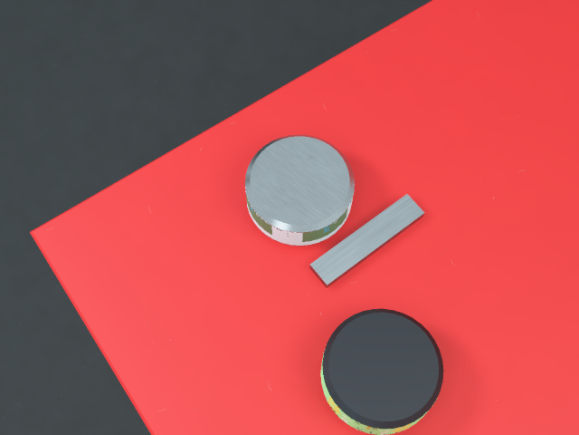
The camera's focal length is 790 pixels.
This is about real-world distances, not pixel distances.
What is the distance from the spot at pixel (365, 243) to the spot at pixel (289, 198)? 7.1 cm
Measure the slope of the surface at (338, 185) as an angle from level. 0°
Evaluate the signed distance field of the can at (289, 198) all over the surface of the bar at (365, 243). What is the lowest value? 0.9 cm
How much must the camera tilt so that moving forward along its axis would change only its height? 24°
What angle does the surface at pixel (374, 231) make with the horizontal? 0°
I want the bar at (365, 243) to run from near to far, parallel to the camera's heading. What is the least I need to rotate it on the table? 51°
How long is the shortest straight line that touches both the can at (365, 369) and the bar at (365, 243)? 3.5 cm
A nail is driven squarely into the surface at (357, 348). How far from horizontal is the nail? 90°
